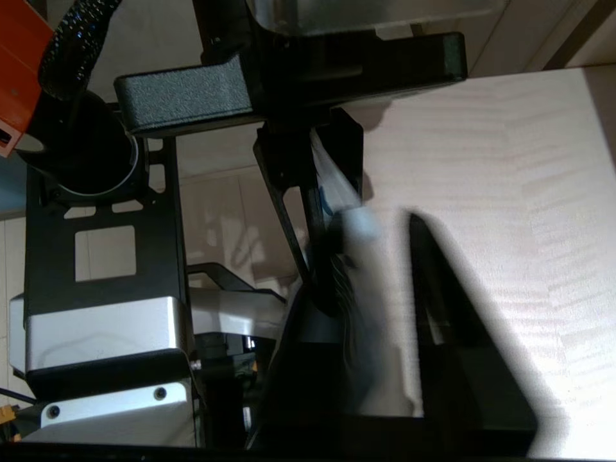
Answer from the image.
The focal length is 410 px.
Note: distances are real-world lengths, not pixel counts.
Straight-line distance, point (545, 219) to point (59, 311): 0.442 metres.
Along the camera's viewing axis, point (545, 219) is 0.294 metres out.
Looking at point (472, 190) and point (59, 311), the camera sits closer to point (472, 190).
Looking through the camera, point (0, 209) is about 1.115 metres away.
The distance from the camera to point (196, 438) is 0.410 metres.
